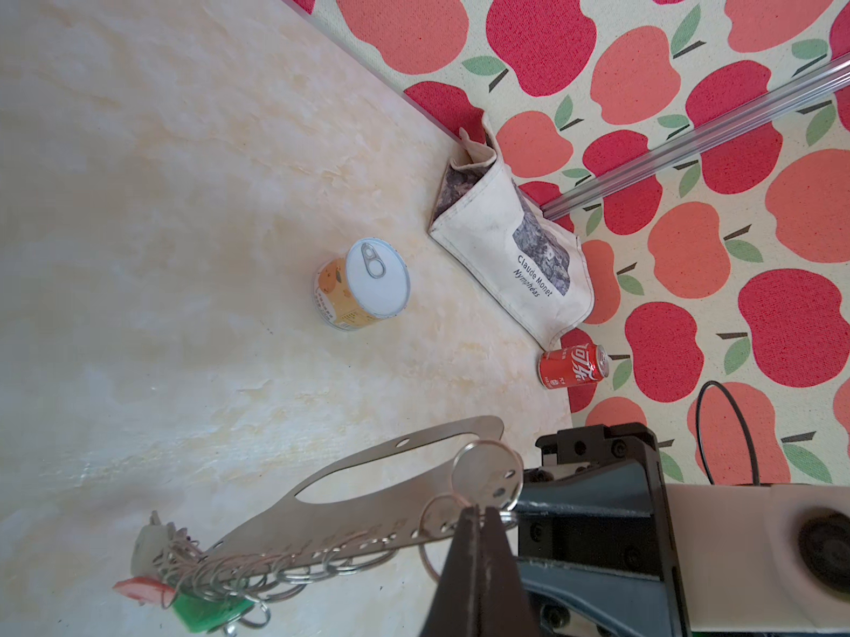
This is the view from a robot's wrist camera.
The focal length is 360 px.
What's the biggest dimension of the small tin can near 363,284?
9.2 cm
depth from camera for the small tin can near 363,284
33.3 cm
